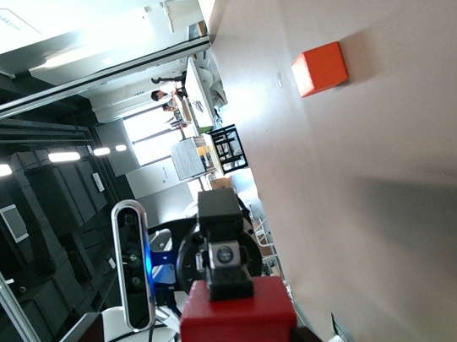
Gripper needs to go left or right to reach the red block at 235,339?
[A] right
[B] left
[A]
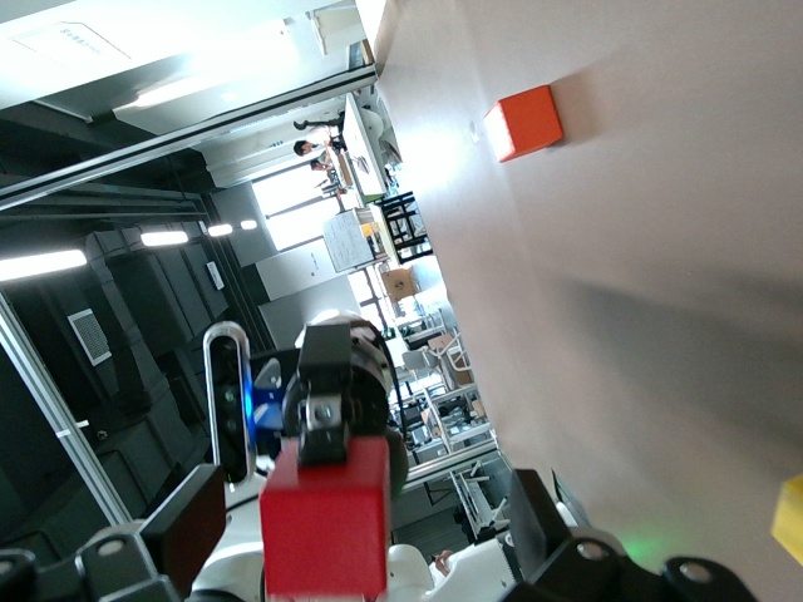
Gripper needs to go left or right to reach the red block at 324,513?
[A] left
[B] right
[A]
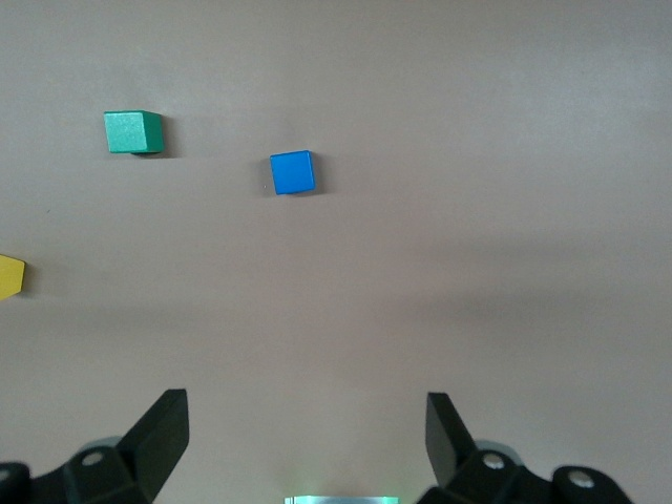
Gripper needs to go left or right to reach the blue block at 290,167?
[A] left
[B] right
[A]
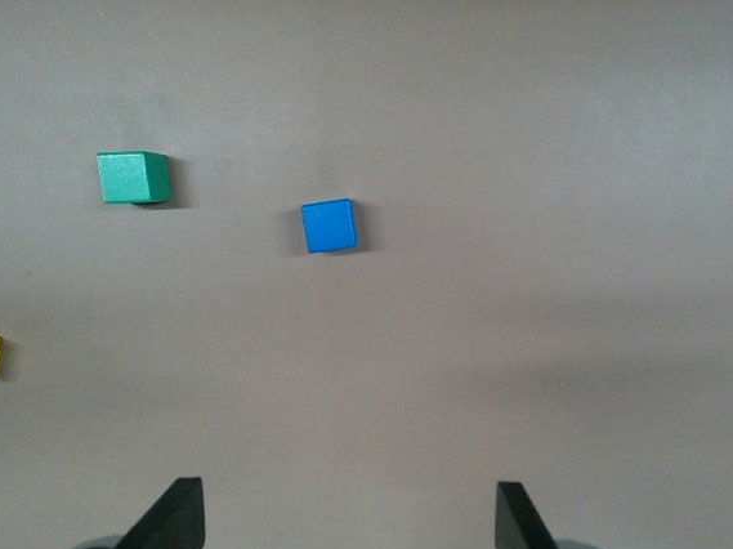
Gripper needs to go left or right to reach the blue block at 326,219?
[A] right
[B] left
[B]
